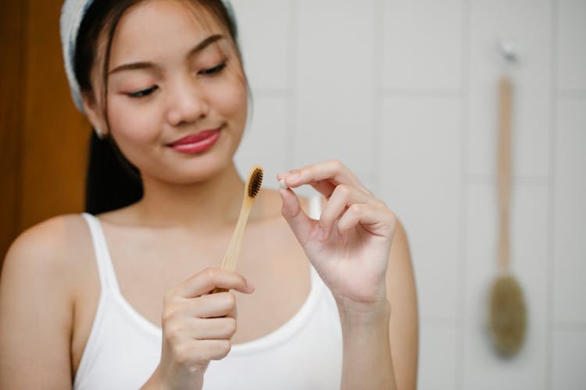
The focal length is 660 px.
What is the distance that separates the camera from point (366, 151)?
1.47m

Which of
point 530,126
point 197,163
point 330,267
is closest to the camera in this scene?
point 330,267

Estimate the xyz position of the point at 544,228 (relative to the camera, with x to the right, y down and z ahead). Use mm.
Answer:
(553, 75, 1447)

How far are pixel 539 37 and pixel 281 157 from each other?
63 centimetres

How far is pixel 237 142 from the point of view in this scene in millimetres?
884

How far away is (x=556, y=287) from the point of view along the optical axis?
1445 millimetres

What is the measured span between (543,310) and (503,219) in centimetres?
22

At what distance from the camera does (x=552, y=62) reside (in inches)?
57.2

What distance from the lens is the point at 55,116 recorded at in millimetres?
1431

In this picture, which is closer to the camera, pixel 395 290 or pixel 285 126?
pixel 395 290

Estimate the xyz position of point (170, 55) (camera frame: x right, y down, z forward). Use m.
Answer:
(-0.15, -0.18, 0.83)

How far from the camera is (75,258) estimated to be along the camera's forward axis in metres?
0.92

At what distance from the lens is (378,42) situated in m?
1.47

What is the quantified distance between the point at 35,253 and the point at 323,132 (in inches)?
29.1

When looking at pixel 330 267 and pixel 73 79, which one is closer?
pixel 330 267

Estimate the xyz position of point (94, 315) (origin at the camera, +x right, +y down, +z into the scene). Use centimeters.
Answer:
(-27, 16, 89)

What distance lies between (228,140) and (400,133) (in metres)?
0.69

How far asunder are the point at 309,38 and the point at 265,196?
1.93ft

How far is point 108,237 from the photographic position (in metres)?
0.96

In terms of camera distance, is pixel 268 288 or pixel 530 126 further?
pixel 530 126

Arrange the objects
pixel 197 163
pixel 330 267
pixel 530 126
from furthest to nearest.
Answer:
pixel 530 126 > pixel 197 163 > pixel 330 267

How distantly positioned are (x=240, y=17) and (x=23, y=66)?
485mm

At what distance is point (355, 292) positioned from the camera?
2.33 ft
